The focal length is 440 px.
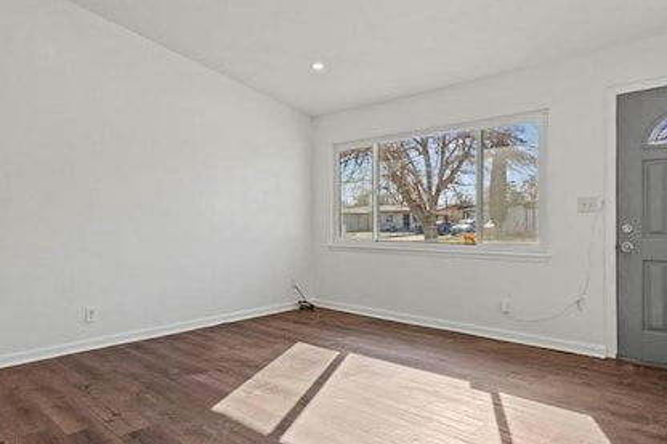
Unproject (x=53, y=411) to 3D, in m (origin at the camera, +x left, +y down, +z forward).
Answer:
(1.71, 1.16, 2.54)

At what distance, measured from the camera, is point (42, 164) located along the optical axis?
354cm

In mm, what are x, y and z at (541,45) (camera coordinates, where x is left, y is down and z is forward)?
(-1737, -1494, 3913)

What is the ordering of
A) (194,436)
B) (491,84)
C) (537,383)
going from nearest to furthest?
(194,436) → (537,383) → (491,84)

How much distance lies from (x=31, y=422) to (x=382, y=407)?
207cm

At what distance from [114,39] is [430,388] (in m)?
4.10

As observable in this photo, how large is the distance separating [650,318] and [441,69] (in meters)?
2.78

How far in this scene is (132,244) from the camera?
163 inches

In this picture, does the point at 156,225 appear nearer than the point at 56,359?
No

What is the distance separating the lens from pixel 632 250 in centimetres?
382

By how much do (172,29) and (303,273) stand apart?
133 inches

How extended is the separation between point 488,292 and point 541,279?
0.51 meters

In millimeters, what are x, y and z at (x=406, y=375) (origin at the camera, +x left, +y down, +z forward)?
(-530, 1151, 3347)

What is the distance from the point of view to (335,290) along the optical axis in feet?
19.2

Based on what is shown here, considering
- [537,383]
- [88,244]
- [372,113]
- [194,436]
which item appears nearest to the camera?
[194,436]

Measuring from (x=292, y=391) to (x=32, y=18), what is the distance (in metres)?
3.71

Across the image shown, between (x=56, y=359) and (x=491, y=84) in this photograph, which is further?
(x=491, y=84)

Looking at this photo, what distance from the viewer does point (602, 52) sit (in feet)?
12.9

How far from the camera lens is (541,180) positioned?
4.30 metres

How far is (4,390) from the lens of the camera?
281 cm

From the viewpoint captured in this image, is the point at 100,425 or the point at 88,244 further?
the point at 88,244

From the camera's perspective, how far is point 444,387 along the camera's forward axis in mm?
3141

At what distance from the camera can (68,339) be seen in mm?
3683
